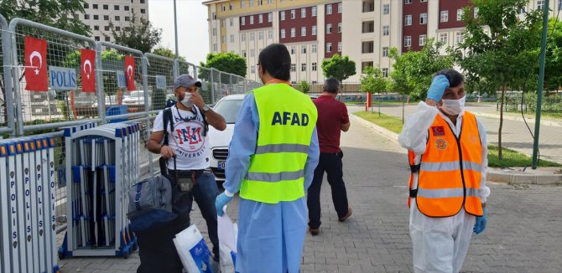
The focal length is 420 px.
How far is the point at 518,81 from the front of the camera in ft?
32.0

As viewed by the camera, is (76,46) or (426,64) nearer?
(76,46)

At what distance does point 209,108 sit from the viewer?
427 cm

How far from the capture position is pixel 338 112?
5680mm

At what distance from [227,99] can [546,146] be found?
10.4 meters

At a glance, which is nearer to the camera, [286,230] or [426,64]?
[286,230]

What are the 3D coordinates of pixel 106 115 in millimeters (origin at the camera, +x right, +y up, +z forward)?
(-2584, 304, 6242)

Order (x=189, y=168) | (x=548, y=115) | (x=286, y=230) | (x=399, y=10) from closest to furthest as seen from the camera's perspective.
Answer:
(x=286, y=230)
(x=189, y=168)
(x=548, y=115)
(x=399, y=10)

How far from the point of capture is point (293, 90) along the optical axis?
113 inches

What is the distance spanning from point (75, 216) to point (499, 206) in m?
6.25

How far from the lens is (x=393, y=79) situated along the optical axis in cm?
2202

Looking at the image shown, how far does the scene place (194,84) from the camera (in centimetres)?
434

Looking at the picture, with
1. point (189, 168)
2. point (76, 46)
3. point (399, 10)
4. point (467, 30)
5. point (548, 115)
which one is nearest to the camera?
point (189, 168)

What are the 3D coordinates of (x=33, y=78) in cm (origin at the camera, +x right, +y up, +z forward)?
(-250, 59, 427)

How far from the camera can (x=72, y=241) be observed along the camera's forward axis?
178 inches

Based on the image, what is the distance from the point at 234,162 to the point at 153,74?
6.44 metres

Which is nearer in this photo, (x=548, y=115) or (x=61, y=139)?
(x=61, y=139)

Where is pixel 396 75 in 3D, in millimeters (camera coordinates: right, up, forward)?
(5767, 3041, 21125)

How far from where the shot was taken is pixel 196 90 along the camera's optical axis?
4.45 m

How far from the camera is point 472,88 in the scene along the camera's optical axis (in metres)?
10.1

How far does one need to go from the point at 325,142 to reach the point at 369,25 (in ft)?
218

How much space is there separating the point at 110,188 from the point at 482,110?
3507 centimetres

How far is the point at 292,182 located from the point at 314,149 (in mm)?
369
